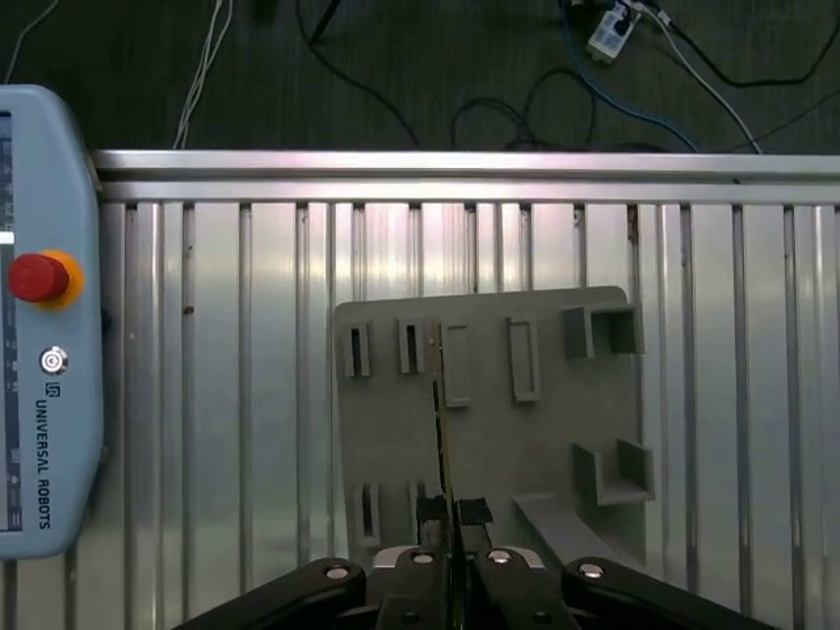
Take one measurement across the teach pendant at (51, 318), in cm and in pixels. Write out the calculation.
Actual span ≈ 28.8 cm
Opposite edges: (51, 92), (51, 555)
Span in pixels = 555 − 92 = 463 px
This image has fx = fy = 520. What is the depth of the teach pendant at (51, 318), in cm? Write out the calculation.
Distance from the camera = focal length × actual span / span in pixels = 520 × 28.8 / 463 = 32.3 cm
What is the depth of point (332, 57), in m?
1.211
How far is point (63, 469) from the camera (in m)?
0.316
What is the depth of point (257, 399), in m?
0.361
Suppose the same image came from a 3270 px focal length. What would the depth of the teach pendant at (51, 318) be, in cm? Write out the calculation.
Distance from the camera = focal length × actual span / span in pixels = 3270 × 28.8 / 463 = 203.4 cm
